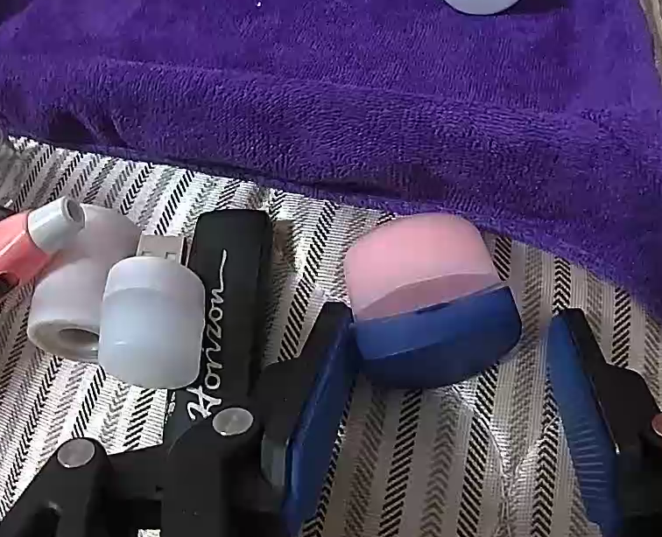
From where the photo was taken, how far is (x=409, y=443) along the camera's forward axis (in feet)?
0.375

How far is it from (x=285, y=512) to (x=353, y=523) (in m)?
0.043

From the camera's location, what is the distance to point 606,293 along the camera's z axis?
0.123 metres

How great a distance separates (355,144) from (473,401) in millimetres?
64

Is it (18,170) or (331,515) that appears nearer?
(331,515)

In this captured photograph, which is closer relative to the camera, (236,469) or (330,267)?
(236,469)

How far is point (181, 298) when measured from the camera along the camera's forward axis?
4.24 inches

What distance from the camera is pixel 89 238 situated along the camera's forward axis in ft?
0.386

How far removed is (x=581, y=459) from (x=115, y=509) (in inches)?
3.01

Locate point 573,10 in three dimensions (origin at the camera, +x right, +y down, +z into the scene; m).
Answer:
(0.092, -0.100, 0.177)

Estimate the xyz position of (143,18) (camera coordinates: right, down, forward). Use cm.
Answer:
(-8.7, -10.2, 20.6)

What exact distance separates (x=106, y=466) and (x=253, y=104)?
86 millimetres

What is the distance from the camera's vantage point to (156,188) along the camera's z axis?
0.161m

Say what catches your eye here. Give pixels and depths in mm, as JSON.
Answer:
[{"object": "purple towel", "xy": [267, 45], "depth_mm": 185}, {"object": "tape roll", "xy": [79, 299], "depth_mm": 113}]

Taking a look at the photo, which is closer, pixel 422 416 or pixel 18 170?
pixel 422 416

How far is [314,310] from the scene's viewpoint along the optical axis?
13.3 cm

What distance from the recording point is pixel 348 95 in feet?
0.384

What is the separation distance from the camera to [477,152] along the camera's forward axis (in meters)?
0.113
